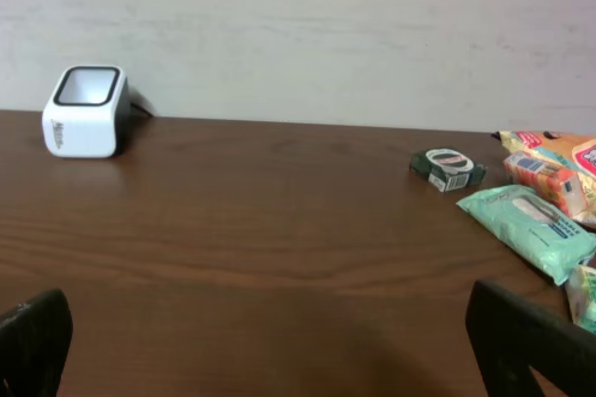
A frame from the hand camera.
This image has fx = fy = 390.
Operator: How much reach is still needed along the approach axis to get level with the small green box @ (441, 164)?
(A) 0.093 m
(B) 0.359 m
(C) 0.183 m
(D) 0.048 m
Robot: (B)
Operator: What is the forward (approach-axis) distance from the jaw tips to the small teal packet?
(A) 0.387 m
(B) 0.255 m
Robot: (B)
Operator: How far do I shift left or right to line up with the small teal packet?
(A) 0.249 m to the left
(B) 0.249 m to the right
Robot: (B)
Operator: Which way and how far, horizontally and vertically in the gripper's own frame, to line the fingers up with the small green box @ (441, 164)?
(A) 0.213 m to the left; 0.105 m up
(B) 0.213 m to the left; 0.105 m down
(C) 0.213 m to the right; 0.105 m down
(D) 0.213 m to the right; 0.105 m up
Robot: (C)
